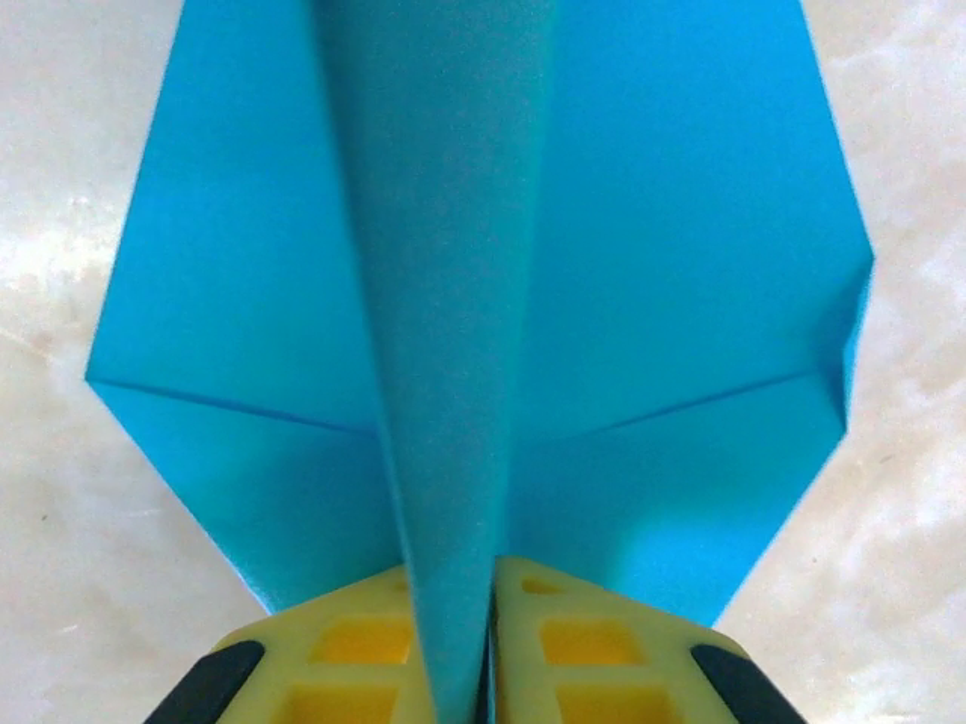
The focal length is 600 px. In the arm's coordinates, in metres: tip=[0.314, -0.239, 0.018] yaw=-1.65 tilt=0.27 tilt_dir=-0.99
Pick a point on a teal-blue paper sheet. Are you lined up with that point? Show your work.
Teal-blue paper sheet: pixel (521, 308)
Spot straight below the gripper: (472, 568)
Error right in the image ≈ 0.007 m
Error up in the image ≈ 0.044 m
Image right, in the arm's axes = (cos(yaw), sin(yaw)) = (cos(-1.65), sin(-1.65)) = (-0.079, -0.997)
Image up, in the arm's axes = (-sin(yaw), cos(yaw)) = (0.997, -0.079)
Move = error right · image right + error up · image up = 0.007 · (-0.079, -0.997) + 0.044 · (0.997, -0.079) = (0.043, -0.010) m
Target = tip + move = (0.314, -0.239) + (0.043, -0.010) = (0.357, -0.249) m
Distance to move = √(0.043² + (-0.010)²) = 0.044 m
Lined up (within 0.02 m)? 0.044 ≥ 0.02, so no
